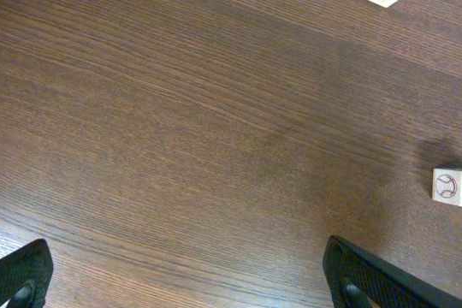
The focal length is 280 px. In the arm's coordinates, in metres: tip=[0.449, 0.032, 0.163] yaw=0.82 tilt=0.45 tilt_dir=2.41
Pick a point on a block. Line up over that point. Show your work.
Block: pixel (447, 176)
Where the gripper would land: (190, 189)
Offset right in the picture ≈ 0.231 m
Offset up in the picture ≈ 0.016 m
Picture right, in the arm's axes = (cos(yaw), sin(yaw)) = (cos(0.82), sin(0.82)) = (0.682, 0.731)
Picture up, in the arm's axes = (-sin(yaw), cos(yaw)) = (-0.731, 0.682)
Move = offset right · picture right + offset up · picture up = 0.231 · (0.682, 0.731) + 0.016 · (-0.731, 0.682) = (0.146, 0.180) m
Target = tip + move = (0.449, 0.032) + (0.146, 0.180) = (0.595, 0.212) m
Distance to move = √(0.146² + 0.180²) = 0.232 m
Lined up already (within 0.02 m)? 0.232 ≥ 0.02, so no
